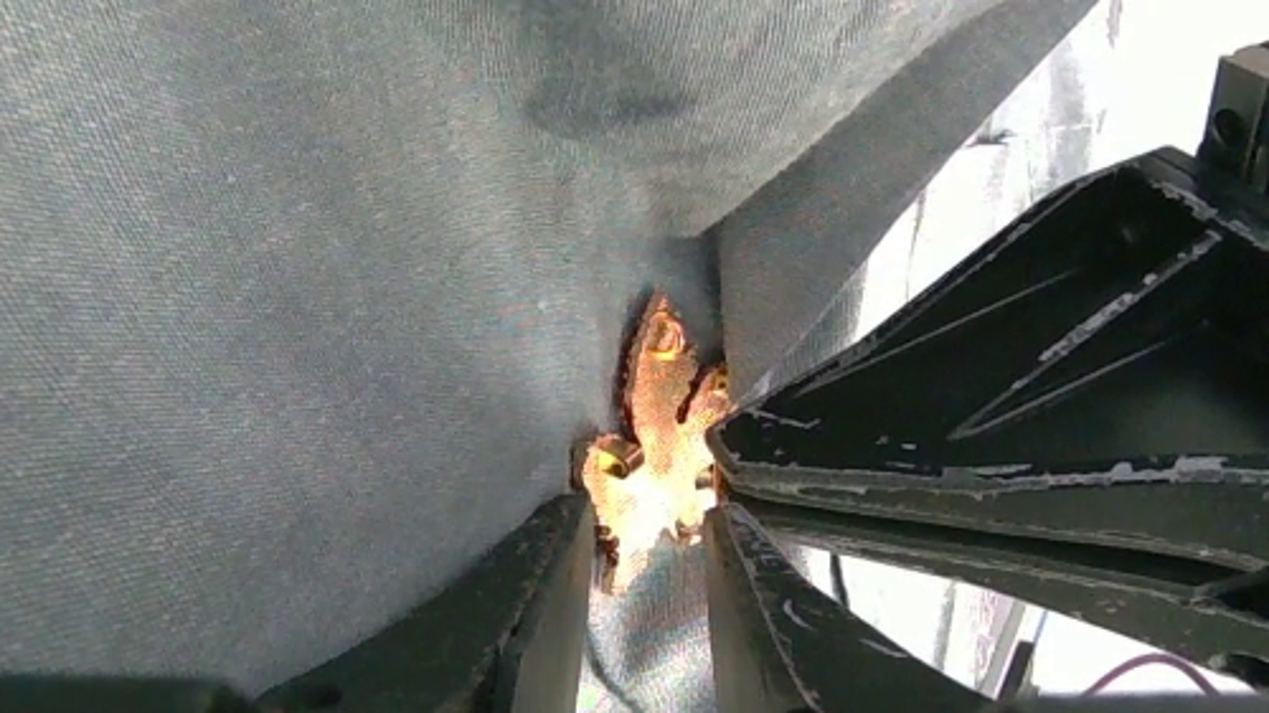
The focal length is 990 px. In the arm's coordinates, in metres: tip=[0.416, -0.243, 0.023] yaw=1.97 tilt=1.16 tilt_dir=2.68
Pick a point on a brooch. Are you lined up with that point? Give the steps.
Brooch: pixel (648, 440)
Spot straight below the gripper: (598, 511)
Gap right in the image ≈ 0.012 m
Gap up in the image ≈ 0.009 m
Image right, in the arm's axes = (cos(yaw), sin(yaw)) = (cos(1.97), sin(1.97)) = (-0.389, 0.921)
Image up, in the arm's axes = (-sin(yaw), cos(yaw)) = (-0.921, -0.389)
Move = gap right × image right + gap up × image up = 0.012 × (-0.389, 0.921) + 0.009 × (-0.921, -0.389) = (-0.013, 0.008) m
New position = tip + move = (0.416, -0.243) + (-0.013, 0.008) = (0.403, -0.235) m
Length of the move = √((-0.013)² + 0.008²) = 0.015 m
Lined up (within 0.02 m)? 0.015 < 0.02, so yes
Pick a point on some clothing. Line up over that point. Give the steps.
Clothing: pixel (216, 232)
Spot straight below the gripper: (598, 511)
Gap right in the image ≈ -0.063 m
Gap up in the image ≈ 0.046 m
Image right, in the arm's axes = (cos(yaw), sin(yaw)) = (cos(1.97), sin(1.97)) = (-0.389, 0.921)
Image up, in the arm's axes = (-sin(yaw), cos(yaw)) = (-0.921, -0.389)
Move = gap right × image right + gap up × image up = -0.063 × (-0.389, 0.921) + 0.046 × (-0.921, -0.389) = (-0.018, -0.076) m
New position = tip + move = (0.416, -0.243) + (-0.018, -0.076) = (0.398, -0.319) m
Length of the move = √((-0.018)² + (-0.076)²) = 0.078 m
Already lined up (within 0.02 m)? 0.078 ≥ 0.02, so no
